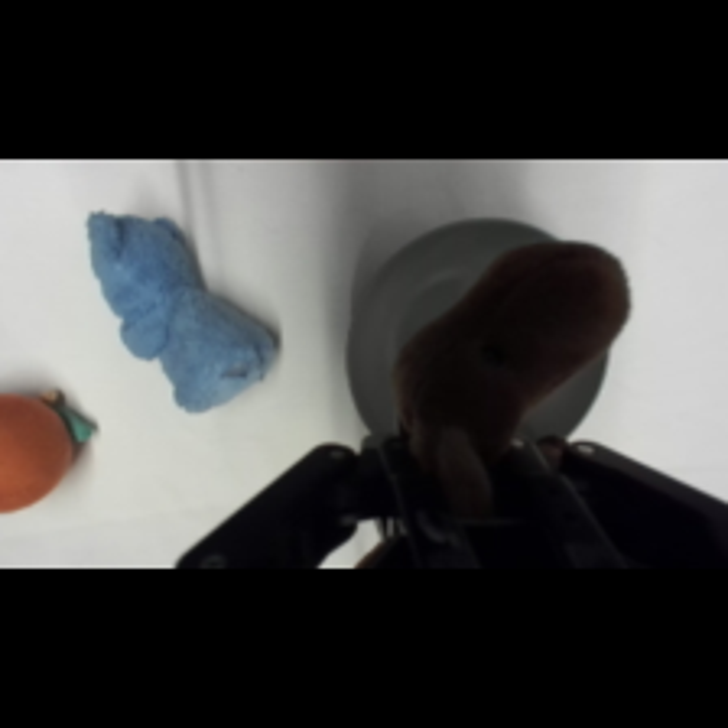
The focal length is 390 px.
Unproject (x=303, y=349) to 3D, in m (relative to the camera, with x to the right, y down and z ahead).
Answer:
(-0.051, -0.016, 0.327)

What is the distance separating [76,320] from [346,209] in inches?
9.26

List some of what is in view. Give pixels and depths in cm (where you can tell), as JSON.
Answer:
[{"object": "deer", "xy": [495, 365]}, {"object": "grey bowl", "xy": [391, 316], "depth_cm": 31.5}]

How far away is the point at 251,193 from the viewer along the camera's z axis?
0.983ft

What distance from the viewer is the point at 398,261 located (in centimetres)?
30.7

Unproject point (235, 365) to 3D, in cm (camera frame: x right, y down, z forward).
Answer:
(-8.9, -0.2, 26.9)

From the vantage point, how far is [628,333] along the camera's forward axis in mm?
330

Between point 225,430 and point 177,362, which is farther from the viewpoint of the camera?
point 225,430

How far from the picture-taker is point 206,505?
359 mm

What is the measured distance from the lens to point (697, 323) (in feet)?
1.076

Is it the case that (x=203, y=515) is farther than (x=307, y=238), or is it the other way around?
(x=203, y=515)

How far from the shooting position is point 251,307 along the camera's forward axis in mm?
319

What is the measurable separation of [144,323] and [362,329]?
0.159 metres

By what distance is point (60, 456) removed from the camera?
0.309 metres

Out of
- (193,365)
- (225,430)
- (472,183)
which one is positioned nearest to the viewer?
(193,365)

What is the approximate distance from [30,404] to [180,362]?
137mm

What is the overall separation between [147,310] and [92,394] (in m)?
0.115

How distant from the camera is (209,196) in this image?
30.0 cm
